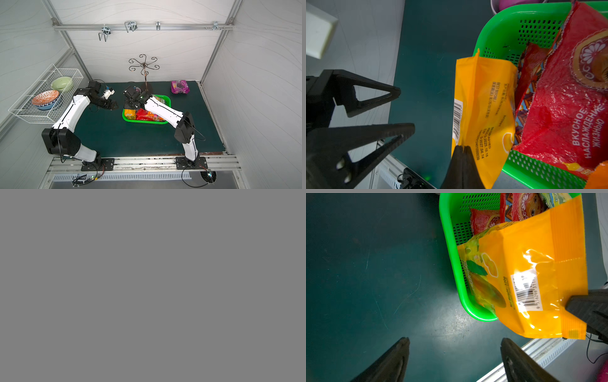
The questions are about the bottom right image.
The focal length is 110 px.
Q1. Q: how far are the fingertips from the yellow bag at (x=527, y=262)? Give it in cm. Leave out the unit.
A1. 9.8

